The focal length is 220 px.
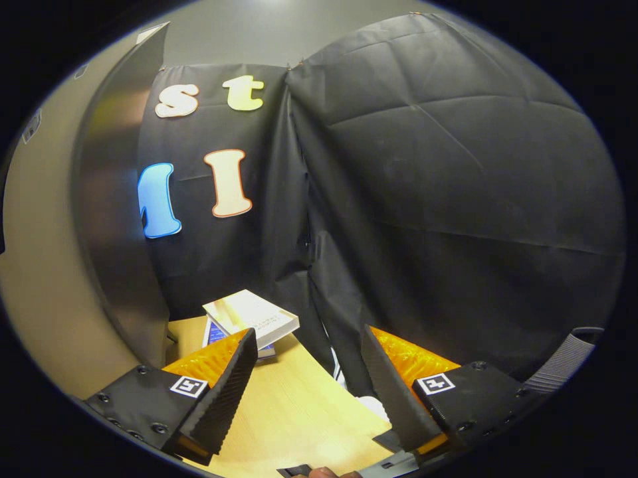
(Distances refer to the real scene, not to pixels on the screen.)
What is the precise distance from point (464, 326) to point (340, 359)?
60.0 cm

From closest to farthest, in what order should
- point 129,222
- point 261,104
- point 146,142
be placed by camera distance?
1. point 129,222
2. point 146,142
3. point 261,104

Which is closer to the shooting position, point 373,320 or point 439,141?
point 439,141

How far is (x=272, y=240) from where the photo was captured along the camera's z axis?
0.883 metres

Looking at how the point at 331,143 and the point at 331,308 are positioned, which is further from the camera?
the point at 331,308

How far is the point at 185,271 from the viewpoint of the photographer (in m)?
0.671

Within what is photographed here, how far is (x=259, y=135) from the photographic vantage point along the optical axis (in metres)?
0.806

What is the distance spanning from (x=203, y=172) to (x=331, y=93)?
594 mm

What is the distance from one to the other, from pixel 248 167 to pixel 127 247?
61.4 centimetres

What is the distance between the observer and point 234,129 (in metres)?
0.734

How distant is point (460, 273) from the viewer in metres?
0.438

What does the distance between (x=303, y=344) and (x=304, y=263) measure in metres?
0.437

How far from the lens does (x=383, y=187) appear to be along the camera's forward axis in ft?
1.874

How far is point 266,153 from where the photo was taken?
0.844 m

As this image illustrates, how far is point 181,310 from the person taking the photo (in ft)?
2.159

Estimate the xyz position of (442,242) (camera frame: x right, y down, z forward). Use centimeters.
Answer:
(31.2, 0.8, 46.6)

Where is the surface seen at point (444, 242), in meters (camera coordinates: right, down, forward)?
(0.314, 0.008, 0.462)
